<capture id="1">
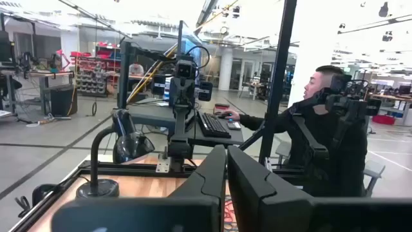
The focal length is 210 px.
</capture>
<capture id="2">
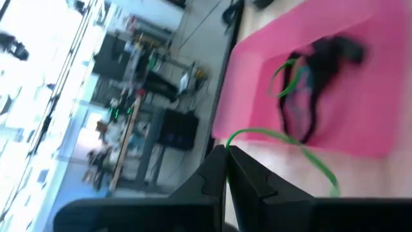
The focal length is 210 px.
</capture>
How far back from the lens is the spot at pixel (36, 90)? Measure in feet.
around 11 feet
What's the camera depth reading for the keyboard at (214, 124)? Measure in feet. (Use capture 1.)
around 4 feet
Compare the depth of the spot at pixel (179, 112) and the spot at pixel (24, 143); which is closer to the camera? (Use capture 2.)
the spot at pixel (179, 112)
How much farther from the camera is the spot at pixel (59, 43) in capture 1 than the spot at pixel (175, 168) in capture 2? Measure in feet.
4 feet
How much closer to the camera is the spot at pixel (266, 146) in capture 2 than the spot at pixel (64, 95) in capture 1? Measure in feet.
11 feet
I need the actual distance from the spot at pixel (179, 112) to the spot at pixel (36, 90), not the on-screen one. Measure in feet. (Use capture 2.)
around 8 feet
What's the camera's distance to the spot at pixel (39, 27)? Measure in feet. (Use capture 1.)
around 13 feet
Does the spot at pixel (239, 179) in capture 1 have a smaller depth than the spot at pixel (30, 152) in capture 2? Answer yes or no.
yes
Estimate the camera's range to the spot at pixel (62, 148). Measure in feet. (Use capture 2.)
around 11 feet
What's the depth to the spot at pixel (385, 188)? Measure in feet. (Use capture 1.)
around 8 feet
